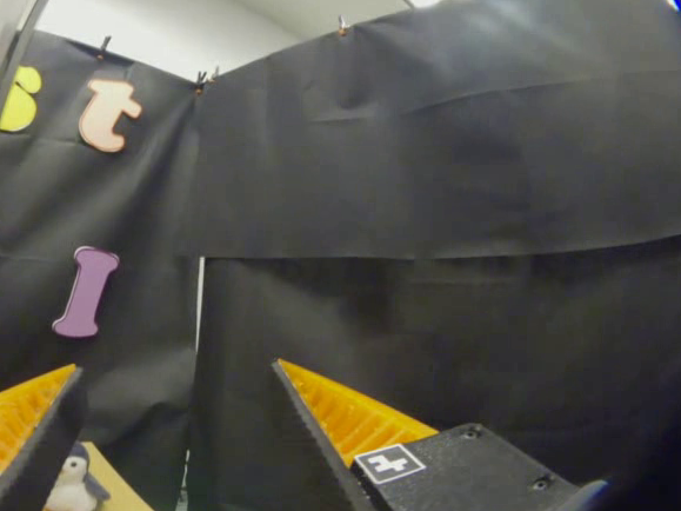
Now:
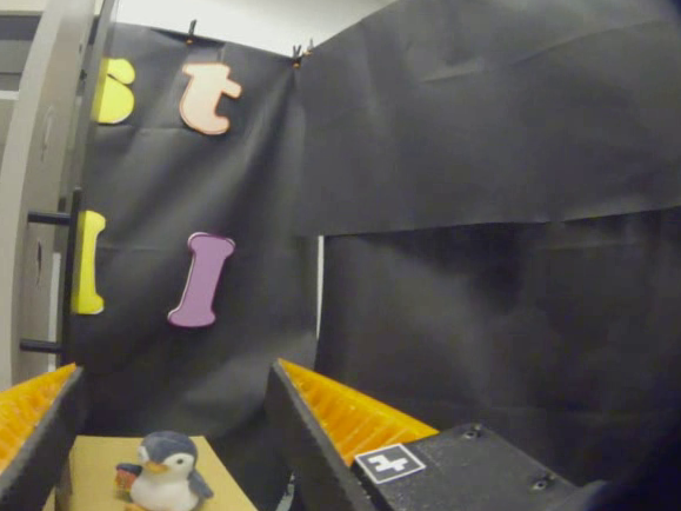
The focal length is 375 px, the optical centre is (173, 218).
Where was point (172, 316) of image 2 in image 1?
[56, 325]
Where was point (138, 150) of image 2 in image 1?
[33, 160]
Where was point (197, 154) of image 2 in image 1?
[90, 170]
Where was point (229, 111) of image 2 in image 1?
[127, 130]
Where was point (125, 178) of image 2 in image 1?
[18, 187]
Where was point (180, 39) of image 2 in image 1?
[91, 53]
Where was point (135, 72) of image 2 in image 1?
[42, 82]
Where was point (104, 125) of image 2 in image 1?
[4, 132]
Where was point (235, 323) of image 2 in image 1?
[116, 335]
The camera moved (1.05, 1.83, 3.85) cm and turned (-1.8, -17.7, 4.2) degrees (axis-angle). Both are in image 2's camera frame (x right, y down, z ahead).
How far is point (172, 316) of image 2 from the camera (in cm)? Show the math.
In image 1: (56, 325)
Lens distortion: too large to triangulate
Depth ≈ 99.8 cm
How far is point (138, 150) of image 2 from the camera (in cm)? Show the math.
In image 1: (33, 160)
Lens distortion: too large to triangulate
Depth ≈ 104.6 cm
